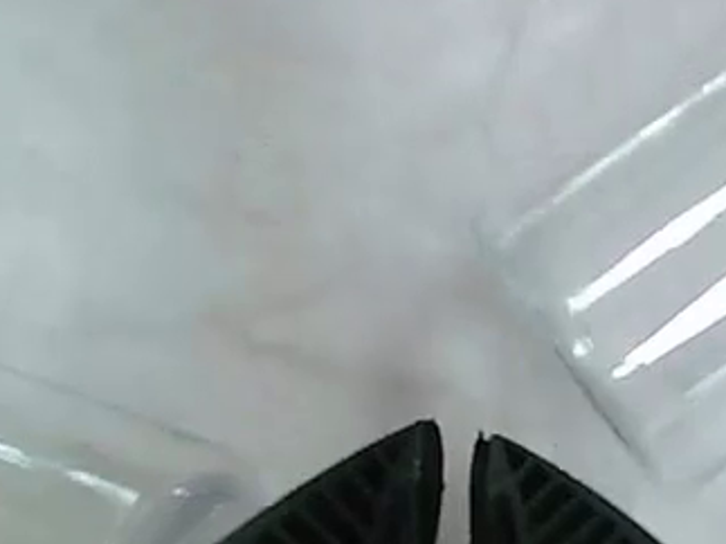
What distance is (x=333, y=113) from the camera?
17.3cm

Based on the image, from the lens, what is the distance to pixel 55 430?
18.2 centimetres

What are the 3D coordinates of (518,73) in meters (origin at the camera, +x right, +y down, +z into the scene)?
(0.025, -0.033, 0.166)

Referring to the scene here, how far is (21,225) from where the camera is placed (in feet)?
0.614

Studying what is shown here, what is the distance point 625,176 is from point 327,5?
58mm

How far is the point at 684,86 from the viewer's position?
0.157m

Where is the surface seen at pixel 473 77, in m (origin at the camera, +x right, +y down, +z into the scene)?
(0.018, -0.032, 0.167)

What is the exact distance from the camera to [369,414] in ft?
0.548

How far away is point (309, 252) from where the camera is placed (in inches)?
6.79

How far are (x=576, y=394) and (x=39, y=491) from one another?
0.093m

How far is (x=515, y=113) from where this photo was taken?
16.5 centimetres

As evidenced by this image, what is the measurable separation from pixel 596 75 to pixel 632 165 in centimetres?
1.6

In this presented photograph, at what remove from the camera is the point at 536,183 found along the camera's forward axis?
0.163 metres

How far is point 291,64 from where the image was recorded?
17.6 cm

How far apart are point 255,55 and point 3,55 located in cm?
4.7

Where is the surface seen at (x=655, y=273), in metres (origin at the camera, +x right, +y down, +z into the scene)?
(0.045, 0.000, 0.153)

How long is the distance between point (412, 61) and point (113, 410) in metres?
0.078
